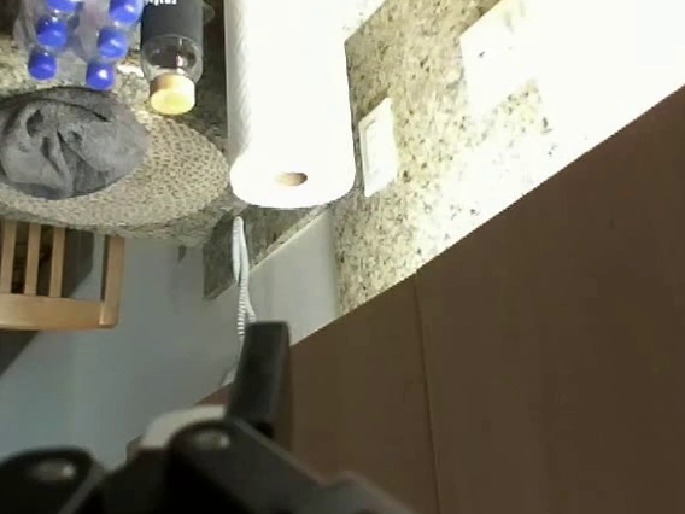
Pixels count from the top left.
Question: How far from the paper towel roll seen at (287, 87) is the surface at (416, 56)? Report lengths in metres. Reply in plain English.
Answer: Between the surface at (416, 56) and the paper towel roll seen at (287, 87), the distance is 0.186 m.

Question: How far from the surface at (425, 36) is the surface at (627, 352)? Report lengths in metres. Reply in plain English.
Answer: Between the surface at (627, 352) and the surface at (425, 36), the distance is 0.803 m.

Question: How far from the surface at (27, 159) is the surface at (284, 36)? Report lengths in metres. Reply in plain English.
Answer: Between the surface at (284, 36) and the surface at (27, 159), the distance is 0.391 m.

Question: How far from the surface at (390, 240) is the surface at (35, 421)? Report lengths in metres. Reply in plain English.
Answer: Between the surface at (35, 421) and the surface at (390, 240), the distance is 1.918 m.

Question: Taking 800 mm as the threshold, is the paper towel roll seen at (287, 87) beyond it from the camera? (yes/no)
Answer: yes

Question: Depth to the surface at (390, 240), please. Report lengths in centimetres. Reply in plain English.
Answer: The range from the camera to the surface at (390, 240) is 114.4 cm.

